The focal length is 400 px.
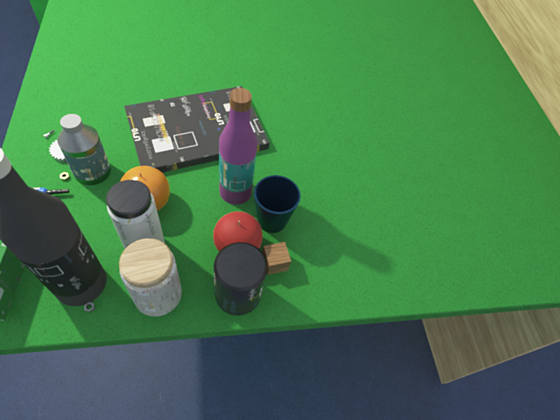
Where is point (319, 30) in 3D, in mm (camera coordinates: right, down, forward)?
(103, -468, 1053)

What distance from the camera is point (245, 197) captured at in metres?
0.72

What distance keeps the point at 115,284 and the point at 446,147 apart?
28.10 inches

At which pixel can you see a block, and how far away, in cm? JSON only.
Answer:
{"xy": [276, 257], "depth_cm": 64.7}

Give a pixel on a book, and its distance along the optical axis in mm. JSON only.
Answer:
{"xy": [184, 129], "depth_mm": 790}

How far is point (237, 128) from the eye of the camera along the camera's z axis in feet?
1.93

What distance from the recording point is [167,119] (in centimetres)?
79.9

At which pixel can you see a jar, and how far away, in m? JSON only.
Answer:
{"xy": [150, 276], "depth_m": 0.512}

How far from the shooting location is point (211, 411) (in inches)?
52.85

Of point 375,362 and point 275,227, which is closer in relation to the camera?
point 275,227

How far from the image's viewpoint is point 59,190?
2.266ft

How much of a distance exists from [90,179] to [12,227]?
0.29m

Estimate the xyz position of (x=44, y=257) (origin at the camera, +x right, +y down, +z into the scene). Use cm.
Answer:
(-27.3, 5.5, 46.8)

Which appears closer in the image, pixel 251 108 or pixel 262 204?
pixel 262 204

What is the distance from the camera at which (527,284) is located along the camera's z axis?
719mm

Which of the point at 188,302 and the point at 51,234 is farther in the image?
the point at 188,302

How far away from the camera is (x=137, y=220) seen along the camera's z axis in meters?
0.54

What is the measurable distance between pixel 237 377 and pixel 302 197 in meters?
0.91

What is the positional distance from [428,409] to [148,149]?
1.31 meters

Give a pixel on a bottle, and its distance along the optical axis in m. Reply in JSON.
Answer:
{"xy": [237, 150], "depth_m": 0.613}

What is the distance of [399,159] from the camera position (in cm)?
84.2
